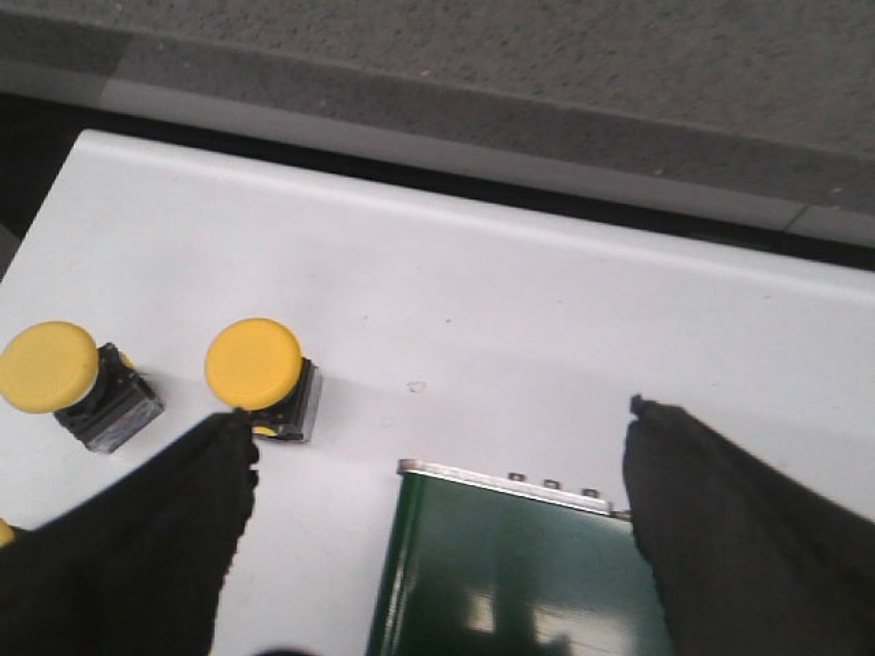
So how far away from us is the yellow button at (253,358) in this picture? Around 26.9 cm.
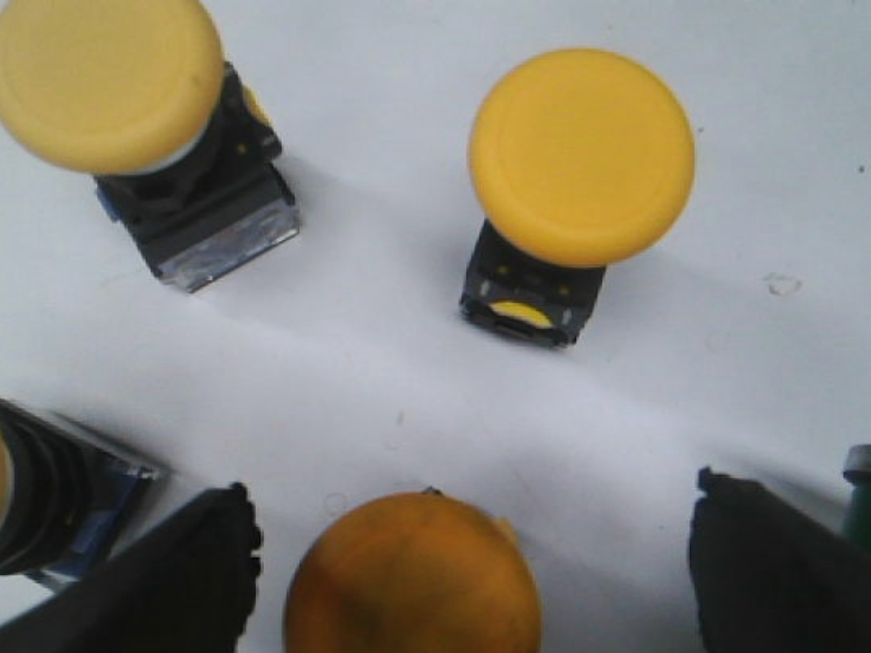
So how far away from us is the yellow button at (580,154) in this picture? Around 13.3 cm.
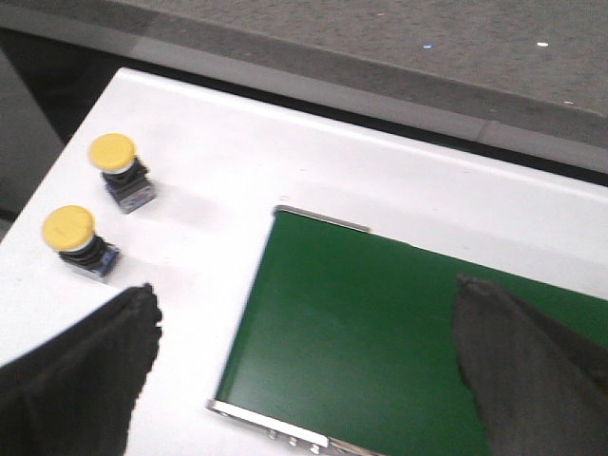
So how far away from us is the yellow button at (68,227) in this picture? Around 35.5 cm.
